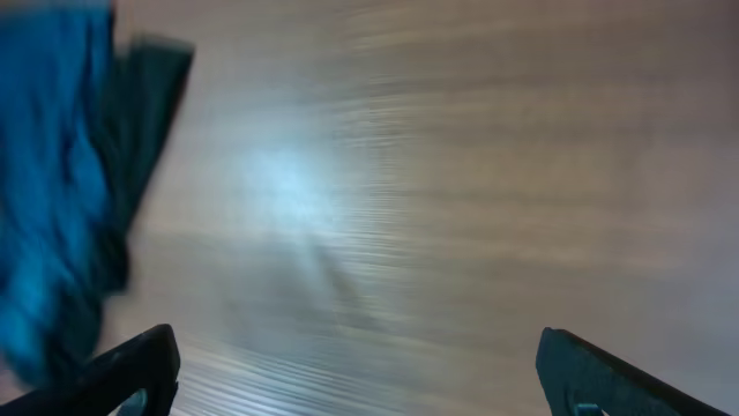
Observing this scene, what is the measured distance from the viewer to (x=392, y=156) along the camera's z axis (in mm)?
369

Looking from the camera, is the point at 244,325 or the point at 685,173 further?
the point at 244,325

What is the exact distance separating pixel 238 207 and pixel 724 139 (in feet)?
1.459

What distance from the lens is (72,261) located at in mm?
479

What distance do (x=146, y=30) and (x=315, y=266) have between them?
1.366 ft

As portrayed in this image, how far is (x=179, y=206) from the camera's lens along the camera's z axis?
0.463m

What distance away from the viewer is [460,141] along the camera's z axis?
13.64 inches

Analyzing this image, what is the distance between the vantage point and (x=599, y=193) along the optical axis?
30.3 cm

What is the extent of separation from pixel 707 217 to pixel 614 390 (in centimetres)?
29.5

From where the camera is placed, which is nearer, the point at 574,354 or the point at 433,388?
the point at 574,354

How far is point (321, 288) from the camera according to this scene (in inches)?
15.12

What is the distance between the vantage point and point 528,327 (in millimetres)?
313

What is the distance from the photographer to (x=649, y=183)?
291mm

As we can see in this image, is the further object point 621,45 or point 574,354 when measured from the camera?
point 621,45

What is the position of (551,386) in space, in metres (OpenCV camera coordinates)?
(0.045, 0.044, 0.090)

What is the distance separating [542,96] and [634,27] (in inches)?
3.41

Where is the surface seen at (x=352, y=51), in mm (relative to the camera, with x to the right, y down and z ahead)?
(-14, -164, 395)

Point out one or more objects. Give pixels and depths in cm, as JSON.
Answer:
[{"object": "blue garment", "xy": [46, 172], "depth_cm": 50.1}]
